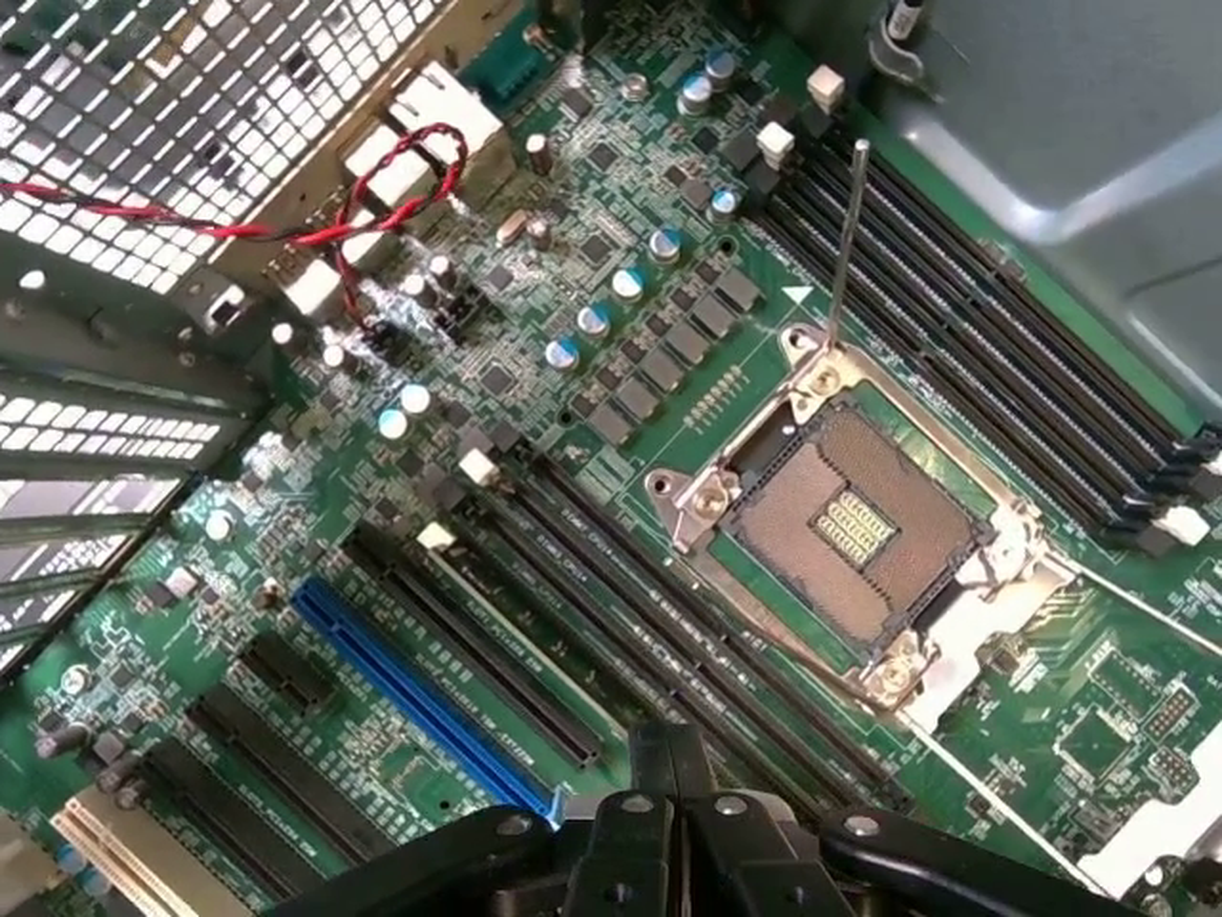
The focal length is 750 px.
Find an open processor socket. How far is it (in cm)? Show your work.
Pixel: (860, 518)
Edges: (762, 632), (951, 430)
Apparent span = √((951 − 762)² + (632 − 430)²) = 277 px
True span ≈ 7.8 cm
Depth = focal length × true span ÷ apparent span = 750 × 7.8 ÷ 277 = 21.1 cm
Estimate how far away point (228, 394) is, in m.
0.195
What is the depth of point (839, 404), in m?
0.208
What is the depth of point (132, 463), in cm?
17.6
